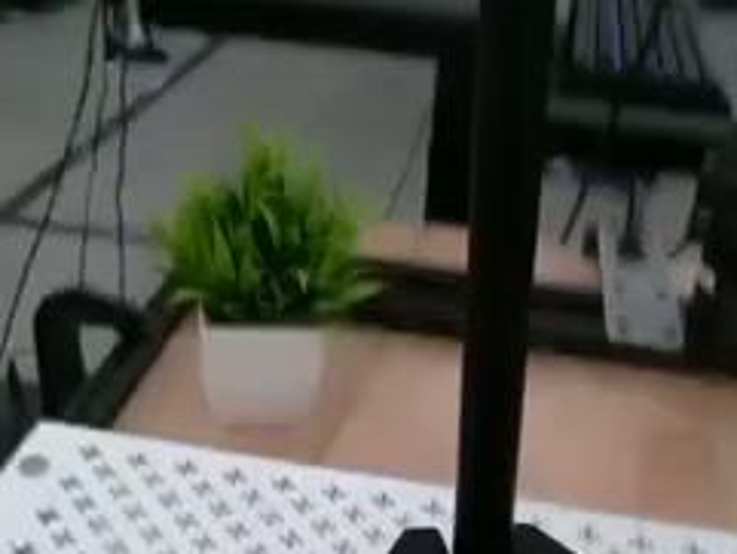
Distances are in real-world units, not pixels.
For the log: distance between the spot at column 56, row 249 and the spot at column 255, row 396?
2.269 m

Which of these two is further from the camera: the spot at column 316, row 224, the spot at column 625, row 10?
the spot at column 625, row 10

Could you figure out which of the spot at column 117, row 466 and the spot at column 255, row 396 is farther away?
the spot at column 255, row 396

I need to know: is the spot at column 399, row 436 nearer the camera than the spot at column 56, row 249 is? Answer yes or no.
yes

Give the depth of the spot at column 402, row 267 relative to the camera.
0.724 m

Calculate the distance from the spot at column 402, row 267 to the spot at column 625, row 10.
0.608 m

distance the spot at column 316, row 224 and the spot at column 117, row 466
0.236 m

